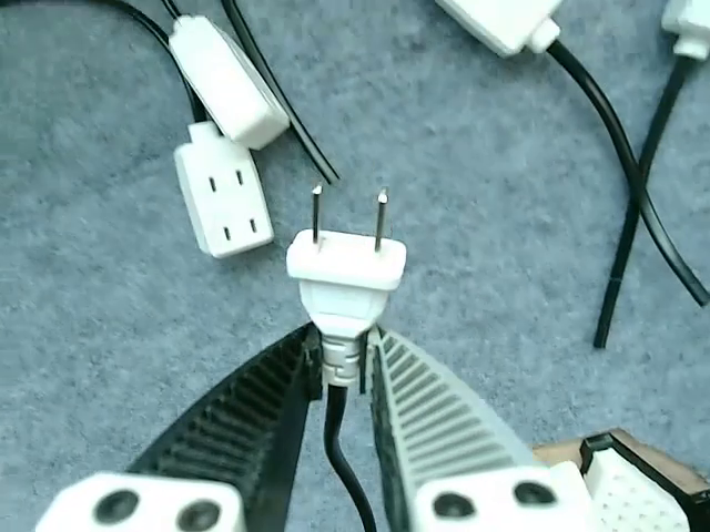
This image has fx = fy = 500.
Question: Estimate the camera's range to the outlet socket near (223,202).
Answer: 20.6 centimetres

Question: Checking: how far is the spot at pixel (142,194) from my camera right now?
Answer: 23.6 centimetres

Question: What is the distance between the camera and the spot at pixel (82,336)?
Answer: 26.5 centimetres

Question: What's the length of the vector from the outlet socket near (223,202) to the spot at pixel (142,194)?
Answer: 5.5 centimetres

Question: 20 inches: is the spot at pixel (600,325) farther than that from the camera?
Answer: No

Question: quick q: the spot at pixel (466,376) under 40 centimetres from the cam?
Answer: Yes

